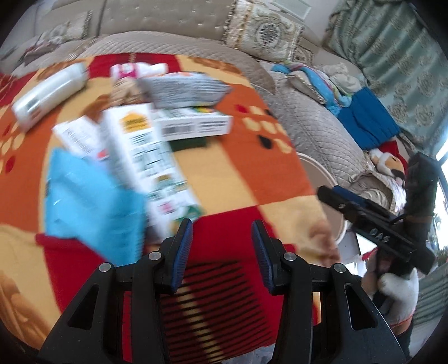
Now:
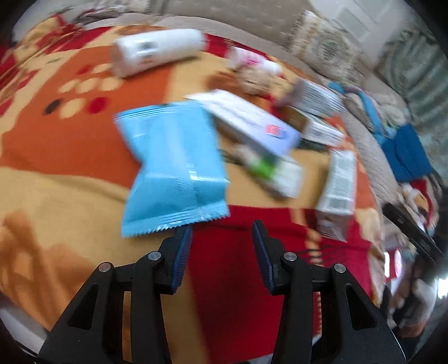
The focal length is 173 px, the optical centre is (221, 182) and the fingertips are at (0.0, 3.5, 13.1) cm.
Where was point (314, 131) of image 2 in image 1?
[176, 128]
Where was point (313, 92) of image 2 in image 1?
[169, 84]
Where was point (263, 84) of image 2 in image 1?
[125, 97]
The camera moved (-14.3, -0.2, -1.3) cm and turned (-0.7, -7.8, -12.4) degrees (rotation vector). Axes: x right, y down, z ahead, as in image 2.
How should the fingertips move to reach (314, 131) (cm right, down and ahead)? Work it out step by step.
In image 1: (176, 128)
Lens distortion: too large to triangulate
Depth ≈ 20.1 cm
Right of the camera ≈ 12.5 cm
Down from the camera ≈ -6.9 cm
Offset = (right, down, depth) − fingertips = (12.5, -6.9, 20.1) − (0.0, 3.5, 13.1) = (12.5, -10.4, 7.0) cm
Between the fingers? no
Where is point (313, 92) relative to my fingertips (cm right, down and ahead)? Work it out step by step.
In image 1: (169, 84)
Lens distortion: too large to triangulate
Depth ≈ 19.2 cm
Right of the camera ≈ 12.8 cm
Down from the camera ≈ -12.6 cm
Offset = (right, down, depth) − fingertips = (12.8, -12.6, 19.2) − (0.0, 3.5, 13.1) = (12.8, -16.1, 6.1) cm
Between the fingers? no
